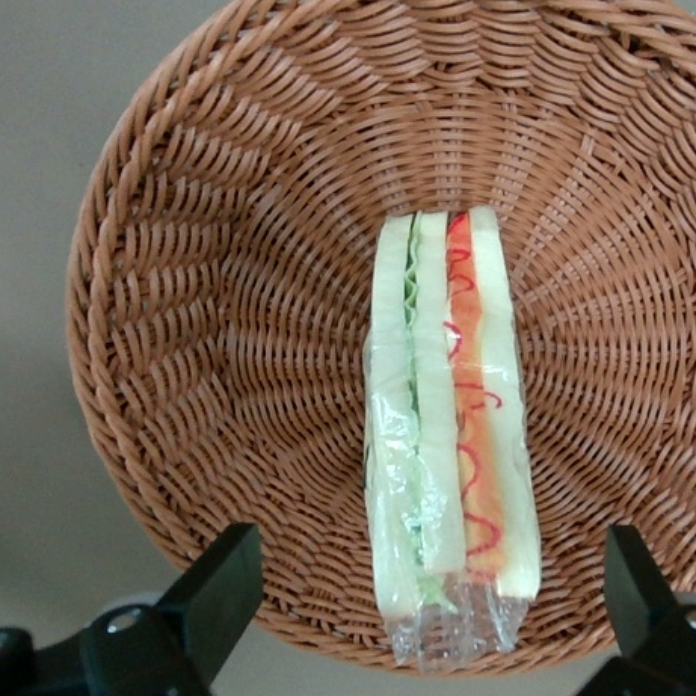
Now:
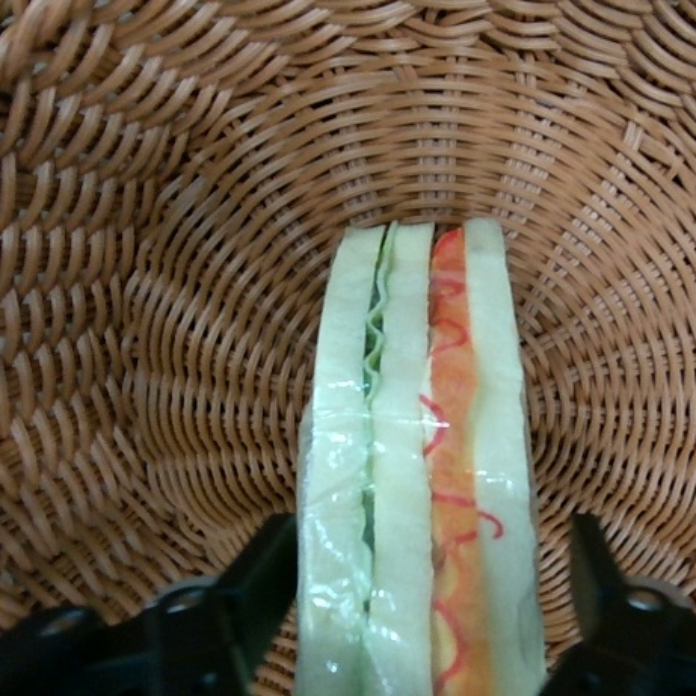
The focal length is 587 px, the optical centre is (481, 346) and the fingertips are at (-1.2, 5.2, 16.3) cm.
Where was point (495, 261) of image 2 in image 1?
[492, 235]
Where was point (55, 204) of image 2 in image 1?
[184, 206]
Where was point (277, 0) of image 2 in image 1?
[338, 62]
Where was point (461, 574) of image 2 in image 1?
[475, 427]
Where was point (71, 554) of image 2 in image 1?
[188, 463]
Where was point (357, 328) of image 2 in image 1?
[398, 281]
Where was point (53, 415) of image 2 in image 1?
[175, 360]
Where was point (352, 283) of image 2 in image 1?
[393, 252]
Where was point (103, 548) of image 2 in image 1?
[208, 462]
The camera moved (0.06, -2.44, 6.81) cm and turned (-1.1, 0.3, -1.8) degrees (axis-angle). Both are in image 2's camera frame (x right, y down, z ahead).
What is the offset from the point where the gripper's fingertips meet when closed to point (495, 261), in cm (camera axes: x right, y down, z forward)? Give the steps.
Same point in image 1: (492, 235)
Lens distortion: small
Without the rotation = (492, 235) rotated by (1.1, -0.3, 1.8) degrees = (493, 224)
Parallax in y = 224 - 261 = -37 px
Pixels from centre = 224 - 346 = -122 px
Depth = (focal length * move down - pixels from centre * move ahead) / parallax = (587 * (-2.44) - (-122) * 6.81) / (-37) = (-1432.28 - (-830.82)) / (-37) = -601.46 / (-37) = 16.3 cm
Right of the camera = (x - centre x) * depth / focal length = (495 - 481) * 16.3 / 587 = 0.4 cm
Down from the camera = (y - centre y) * depth / focal length = (261 - 346) * 16.3 / 587 = -2.4 cm
From the fingertips = (right, down, depth) - fingertips = (0.4, -2.4, 16.3) - (-1.2, 5.2, 16.3) = (1.6, -7.6, 0.0) cm
If I closed now, would that point be between the fingertips? no
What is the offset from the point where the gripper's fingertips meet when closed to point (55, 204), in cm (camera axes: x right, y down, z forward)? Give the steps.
Same point in image 1: (184, 206)
Lens distortion: small
Without the rotation = (184, 206) rotated by (1.1, -0.3, 1.8) degrees = (183, 184)
Parallax in x = 183 - 55 = 128 px
Pixels from centre = 183 - 481 = -298 px
Depth = (focal length * move right - pixels from centre * move ahead) / parallax = (587 * 0.06 - (-298) * 6.81) / 128 = (35.22 - (-2029.38)) / 128 = 2064.6 / 128 = 16.1 cm
Right of the camera = (x - centre x) * depth / focal length = (55 - 481) * 16.1 / 587 = -11.7 cm
Down from the camera = (y - centre y) * depth / focal length = (204 - 346) * 16.1 / 587 = -3.9 cm
From the fingertips = (right, down, depth) - fingertips = (-11.7, -3.9, 16.1) - (-1.2, 5.2, 16.3) = (-10.5, -9.1, -0.2) cm
If I closed now, would that point be between the fingertips? no
